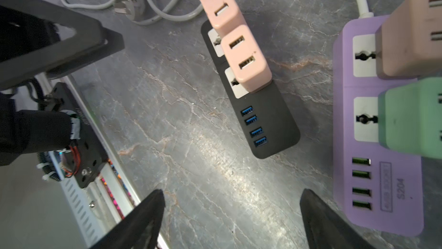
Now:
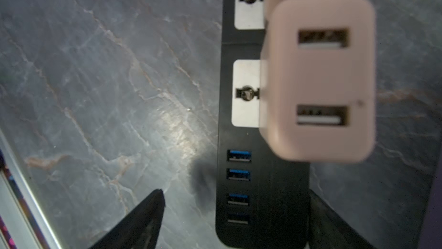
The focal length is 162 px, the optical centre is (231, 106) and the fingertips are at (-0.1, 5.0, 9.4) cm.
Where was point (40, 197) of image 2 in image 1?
[126, 172]
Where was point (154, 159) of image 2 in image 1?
[179, 135]
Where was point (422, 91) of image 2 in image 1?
[315, 57]
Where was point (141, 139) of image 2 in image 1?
[172, 126]
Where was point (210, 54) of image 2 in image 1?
[199, 71]
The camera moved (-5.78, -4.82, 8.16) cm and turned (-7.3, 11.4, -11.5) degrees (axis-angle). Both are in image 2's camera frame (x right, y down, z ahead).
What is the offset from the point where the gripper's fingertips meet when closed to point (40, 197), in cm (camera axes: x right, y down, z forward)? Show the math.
Match in image 1: (126, 172)
Lens distortion: small
Without the rotation = (126, 172) rotated by (7.3, -11.4, 11.5) degrees = (67, 130)
Shift in y = 130 - 197 = -67 px
Pixels from centre = 130 - 106 = 24 px
Depth = (focal length * move down - pixels from centre * move ahead) / shift = (162 * (-4.82) - 24 * 8.16) / (-67) = (-780.84 - 195.84) / (-67) = -976.68 / (-67) = 14.6 cm
Right of the camera ~ -17.3 cm
Down from the camera ~ 7.7 cm
From the fingertips = (right, down, depth) - fingertips = (-17.3, 7.7, 14.6) - (-0.1, 5.0, 9.4) = (-17.2, 2.7, 5.2) cm
Is that point where the fingertips would close? no
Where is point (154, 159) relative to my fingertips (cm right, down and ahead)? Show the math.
Match in image 1: (179, 135)
Lens distortion: small
Without the rotation = (179, 135) rotated by (7.3, -11.4, 11.5) degrees = (138, 101)
Shift in y = 101 - 159 = -58 px
Pixels from centre = 101 - 106 = -5 px
Depth = (focal length * move down - pixels from centre * move ahead) / shift = (162 * (-4.82) - (-5) * 8.16) / (-58) = (-780.84 - (-40.8)) / (-58) = -740.04 / (-58) = 12.8 cm
Right of the camera ~ -6.1 cm
Down from the camera ~ 3.9 cm
From the fingertips = (right, down, depth) - fingertips = (-6.1, 3.9, 12.8) - (-0.1, 5.0, 9.4) = (-6.0, -1.1, 3.4) cm
Is that point where the fingertips would close? no
